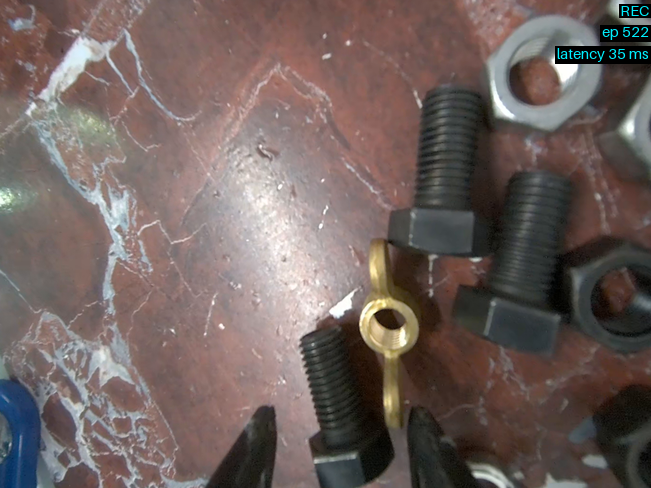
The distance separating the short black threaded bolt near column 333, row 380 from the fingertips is 0.4 inches.
